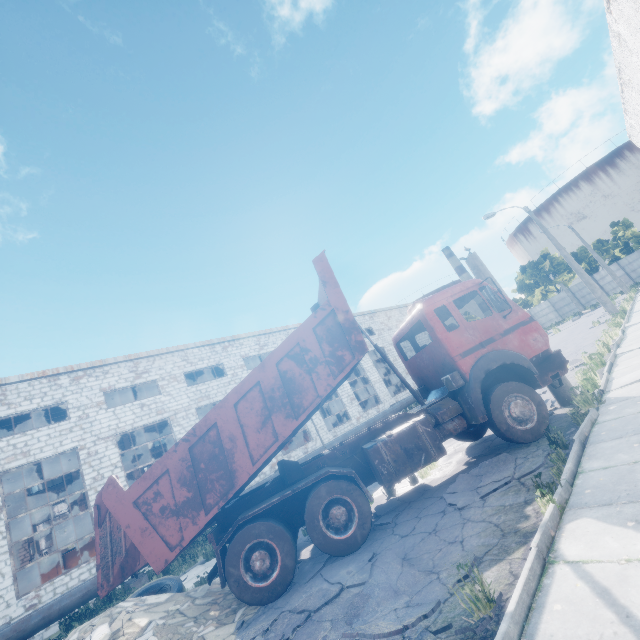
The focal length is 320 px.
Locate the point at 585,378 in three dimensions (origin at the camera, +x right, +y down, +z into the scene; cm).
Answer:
(666, 147, 802)

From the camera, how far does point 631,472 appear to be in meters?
4.07

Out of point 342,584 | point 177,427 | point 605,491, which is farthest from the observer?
point 177,427

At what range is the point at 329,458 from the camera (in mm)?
6938

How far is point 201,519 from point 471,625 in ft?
15.0

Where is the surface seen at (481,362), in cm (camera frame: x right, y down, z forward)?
(352, 93, 698)

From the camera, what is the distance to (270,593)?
5.56m

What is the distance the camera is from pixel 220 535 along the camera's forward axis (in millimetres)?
6043

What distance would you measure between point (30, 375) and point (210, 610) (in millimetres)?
16723

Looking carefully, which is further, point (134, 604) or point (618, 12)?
point (618, 12)

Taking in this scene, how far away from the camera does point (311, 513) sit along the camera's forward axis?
6.00 metres

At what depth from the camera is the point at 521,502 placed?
15.4 feet

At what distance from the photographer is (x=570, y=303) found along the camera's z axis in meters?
44.9

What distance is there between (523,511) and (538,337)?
423 centimetres

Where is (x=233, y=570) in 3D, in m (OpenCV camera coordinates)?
(-1.53, 4.42, 5.65)

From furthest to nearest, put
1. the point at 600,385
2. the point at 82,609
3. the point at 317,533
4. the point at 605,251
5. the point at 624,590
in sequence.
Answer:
the point at 605,251
the point at 82,609
the point at 600,385
the point at 317,533
the point at 624,590

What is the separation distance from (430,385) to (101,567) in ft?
25.9

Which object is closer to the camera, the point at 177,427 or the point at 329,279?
the point at 329,279

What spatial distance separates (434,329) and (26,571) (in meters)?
25.9

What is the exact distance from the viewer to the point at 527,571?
312cm

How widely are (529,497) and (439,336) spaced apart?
11.2ft

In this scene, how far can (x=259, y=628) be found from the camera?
15.9 ft

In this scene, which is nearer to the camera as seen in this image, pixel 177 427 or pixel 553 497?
pixel 553 497
